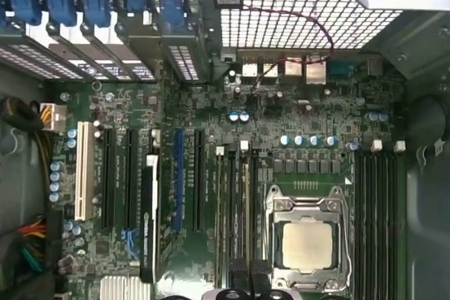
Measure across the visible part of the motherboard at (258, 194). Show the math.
True span ≈ 31.6 cm
Endpoints: (50, 210), (402, 183)
Span in the image = √((402 − 50)² + (210 − 183)²) = 353 px
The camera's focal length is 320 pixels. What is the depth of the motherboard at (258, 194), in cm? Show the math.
Distance from the camera = focal length × true span ÷ span in the image = 320 × 31.6 ÷ 353 = 28.6 cm
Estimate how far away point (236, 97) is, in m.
0.294
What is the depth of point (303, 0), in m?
0.179
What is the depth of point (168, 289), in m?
0.287
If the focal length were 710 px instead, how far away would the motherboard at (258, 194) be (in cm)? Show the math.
Distance from the camera = focal length × true span ÷ span in the image = 710 × 31.6 ÷ 353 = 63.6 cm
